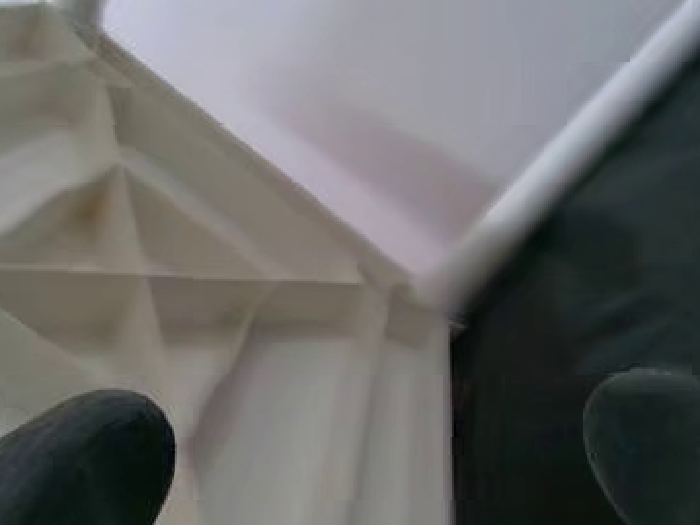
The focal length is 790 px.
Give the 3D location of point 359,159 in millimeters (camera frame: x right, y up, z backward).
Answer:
(8, 89, -705)

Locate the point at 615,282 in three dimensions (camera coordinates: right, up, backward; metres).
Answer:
(0.142, -0.011, -0.431)

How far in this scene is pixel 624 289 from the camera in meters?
0.415

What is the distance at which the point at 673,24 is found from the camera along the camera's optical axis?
1.718ft

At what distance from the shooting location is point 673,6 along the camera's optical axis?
594mm

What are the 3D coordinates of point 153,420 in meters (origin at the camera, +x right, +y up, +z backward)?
(-0.024, -0.020, -0.096)

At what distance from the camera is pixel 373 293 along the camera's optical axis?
535 mm

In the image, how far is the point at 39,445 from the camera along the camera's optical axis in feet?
0.249

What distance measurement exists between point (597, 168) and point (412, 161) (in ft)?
0.651

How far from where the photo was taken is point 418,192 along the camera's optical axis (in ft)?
2.311

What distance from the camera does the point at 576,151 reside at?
524mm

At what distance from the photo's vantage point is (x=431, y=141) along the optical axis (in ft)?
2.254

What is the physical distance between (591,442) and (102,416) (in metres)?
0.061

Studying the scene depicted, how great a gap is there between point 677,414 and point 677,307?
0.955ft

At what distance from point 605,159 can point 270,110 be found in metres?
0.298

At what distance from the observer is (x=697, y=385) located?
8.8 cm
